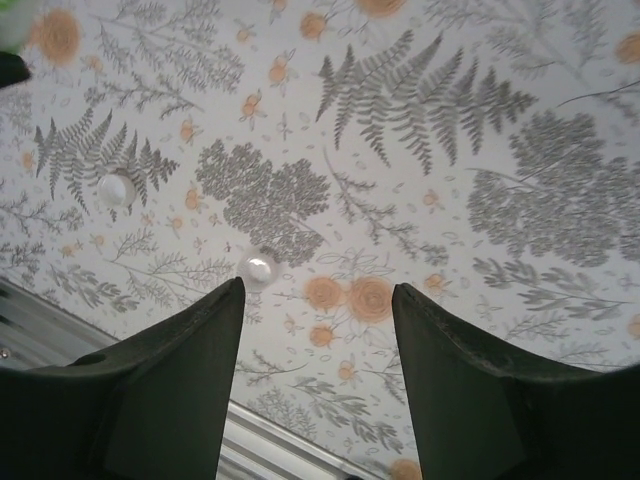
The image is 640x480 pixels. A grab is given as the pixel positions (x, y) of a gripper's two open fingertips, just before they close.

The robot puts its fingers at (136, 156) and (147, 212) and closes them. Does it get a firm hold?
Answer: No

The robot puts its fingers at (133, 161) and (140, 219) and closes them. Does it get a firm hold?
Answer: No

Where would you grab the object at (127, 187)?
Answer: [[117, 162], [124, 220]]

